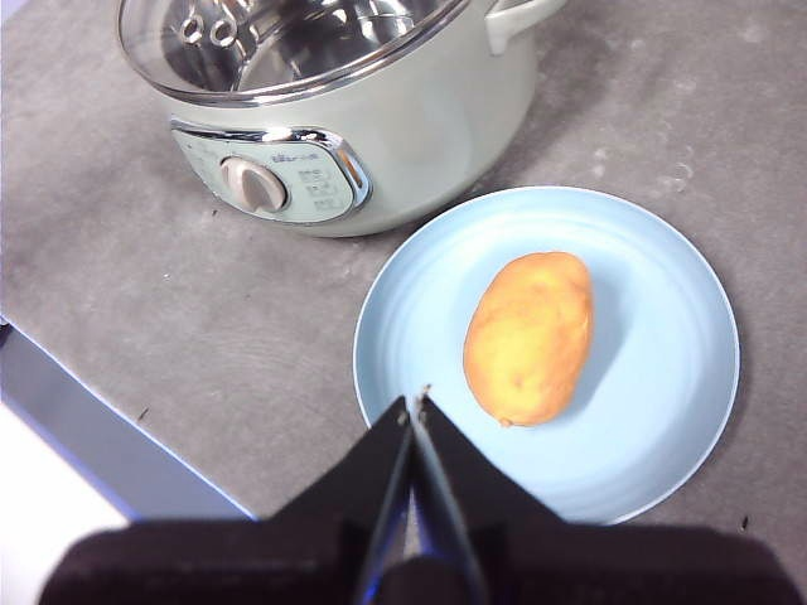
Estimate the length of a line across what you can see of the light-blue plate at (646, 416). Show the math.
Actual span ~ 20.0 cm
Opposite edges: (390, 260), (726, 422)
Apparent span = sqrt((726 - 390)**2 + (422 - 260)**2) = 373 px
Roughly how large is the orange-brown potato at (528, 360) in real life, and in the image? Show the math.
Actual span ~ 8.6 cm
Opposite edges: (528, 255), (528, 424)
Apparent span = 424 - 255 = 169 px
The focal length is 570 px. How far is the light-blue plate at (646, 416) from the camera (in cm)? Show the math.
Distance from the camera = focal length * actual span / apparent span = 570 * 20.0 / 373 = 30.6 cm
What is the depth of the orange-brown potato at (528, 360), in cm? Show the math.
Distance from the camera = focal length * actual span / apparent span = 570 * 8.6 / 169 = 29.0 cm
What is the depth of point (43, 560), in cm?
34.2
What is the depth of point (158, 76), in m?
0.323
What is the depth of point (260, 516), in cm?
32.2
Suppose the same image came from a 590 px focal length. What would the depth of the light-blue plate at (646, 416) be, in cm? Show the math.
Distance from the camera = focal length * actual span / apparent span = 590 * 20.0 / 373 = 31.6 cm
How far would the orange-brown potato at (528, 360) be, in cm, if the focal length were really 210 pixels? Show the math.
Distance from the camera = focal length * actual span / apparent span = 210 * 8.6 / 169 = 10.7 cm
